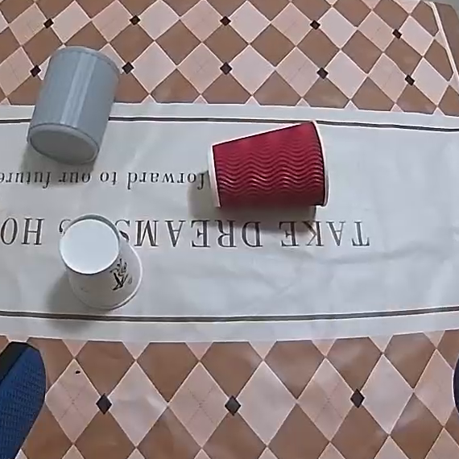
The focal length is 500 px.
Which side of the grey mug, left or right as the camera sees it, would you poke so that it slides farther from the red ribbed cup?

Right

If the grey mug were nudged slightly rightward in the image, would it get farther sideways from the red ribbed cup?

No

